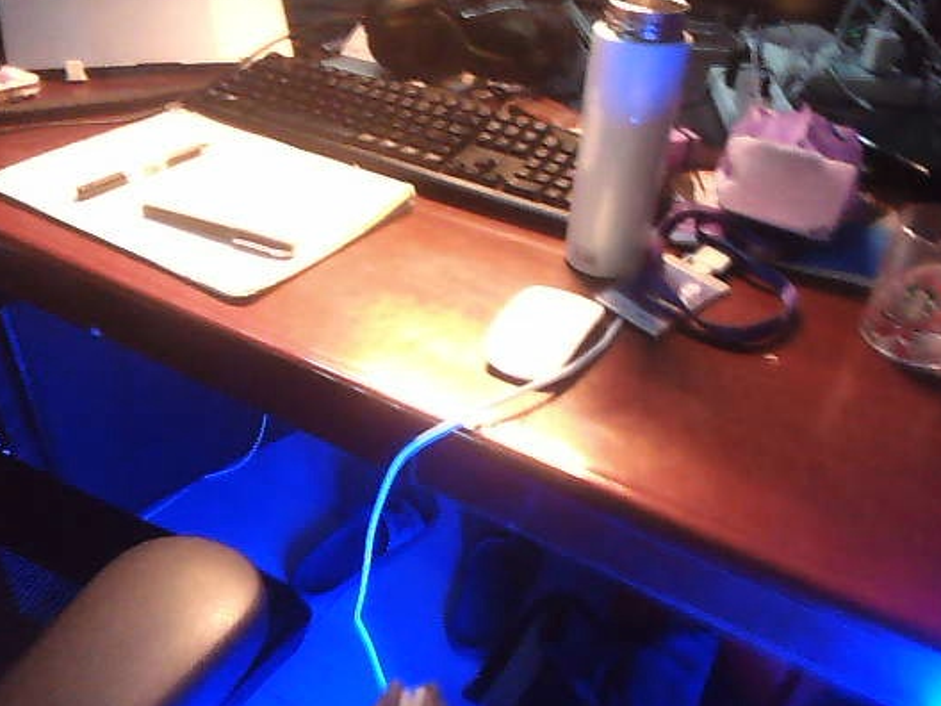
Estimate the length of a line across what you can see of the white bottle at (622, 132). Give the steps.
Real span ≈ 6.3 cm
Edges: (581, 127), (667, 139)
Span in the image = sqrt((667 - 581)^2 + (139 - 127)^2) = 87 px
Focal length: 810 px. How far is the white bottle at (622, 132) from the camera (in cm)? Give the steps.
Depth = focal length * real span / span in the image = 810 * 6.3 / 87 = 58.7 cm
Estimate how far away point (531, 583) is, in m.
1.328
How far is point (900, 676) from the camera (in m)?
0.405
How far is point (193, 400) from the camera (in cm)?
141.2
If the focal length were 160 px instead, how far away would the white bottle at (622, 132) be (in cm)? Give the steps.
Depth = focal length * real span / span in the image = 160 * 6.3 / 87 = 11.6 cm
